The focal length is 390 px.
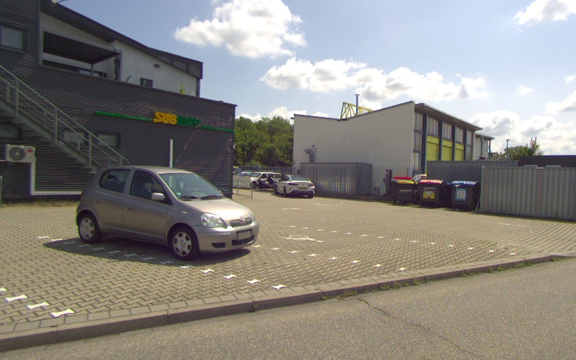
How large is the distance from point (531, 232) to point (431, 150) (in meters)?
19.5

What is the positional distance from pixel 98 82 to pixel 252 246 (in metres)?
11.9

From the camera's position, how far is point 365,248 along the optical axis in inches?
309

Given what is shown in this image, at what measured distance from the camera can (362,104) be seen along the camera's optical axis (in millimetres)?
32052

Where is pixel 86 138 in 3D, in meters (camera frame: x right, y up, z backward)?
(-7.76, 1.55, -15.56)

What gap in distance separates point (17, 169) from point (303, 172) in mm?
18786

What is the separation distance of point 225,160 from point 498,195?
1374 cm

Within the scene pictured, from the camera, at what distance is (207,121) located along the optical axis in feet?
64.7

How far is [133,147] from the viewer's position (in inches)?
675

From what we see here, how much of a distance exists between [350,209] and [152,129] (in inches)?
368

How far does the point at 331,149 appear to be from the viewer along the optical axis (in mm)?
30620

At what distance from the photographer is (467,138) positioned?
3673cm

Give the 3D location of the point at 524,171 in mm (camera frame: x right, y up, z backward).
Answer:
(10983, 395, -17310)

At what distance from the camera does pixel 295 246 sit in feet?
25.3

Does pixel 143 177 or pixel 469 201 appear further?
pixel 469 201

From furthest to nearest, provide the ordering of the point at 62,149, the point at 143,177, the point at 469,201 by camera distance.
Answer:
the point at 469,201
the point at 62,149
the point at 143,177

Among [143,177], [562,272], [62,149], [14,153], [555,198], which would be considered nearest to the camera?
[562,272]

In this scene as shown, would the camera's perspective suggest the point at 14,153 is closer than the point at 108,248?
No

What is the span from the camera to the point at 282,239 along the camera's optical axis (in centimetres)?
844

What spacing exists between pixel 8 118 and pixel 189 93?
7.21 m

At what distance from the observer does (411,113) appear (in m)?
26.3

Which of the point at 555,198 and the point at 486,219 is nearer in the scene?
the point at 486,219

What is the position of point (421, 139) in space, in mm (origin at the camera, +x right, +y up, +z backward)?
(9891, 2891, -28148)
